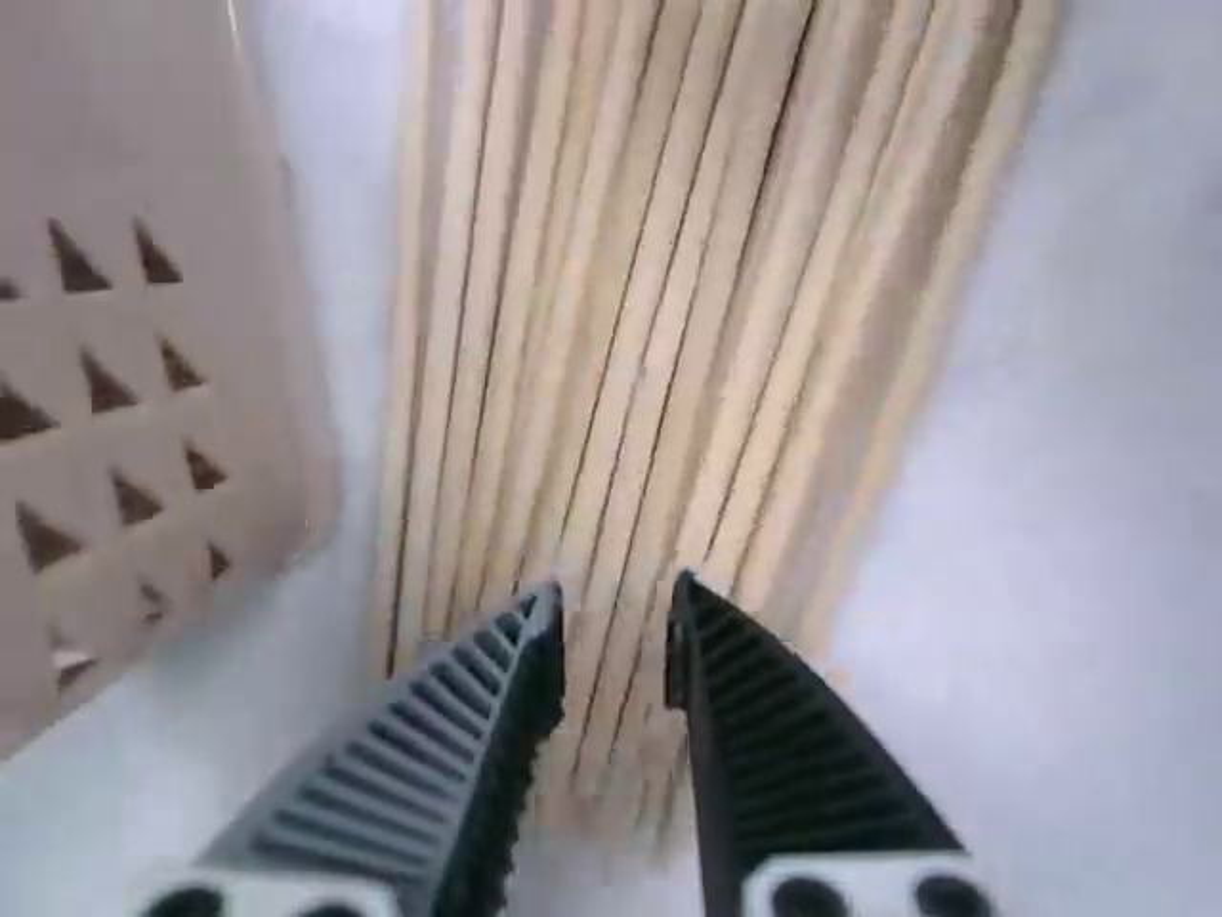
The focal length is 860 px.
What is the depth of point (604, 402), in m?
0.158
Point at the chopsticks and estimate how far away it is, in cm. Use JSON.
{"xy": [688, 289], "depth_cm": 15.1}
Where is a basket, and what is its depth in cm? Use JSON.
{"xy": [136, 383], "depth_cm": 12.6}
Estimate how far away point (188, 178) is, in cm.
14.0
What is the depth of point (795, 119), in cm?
14.2
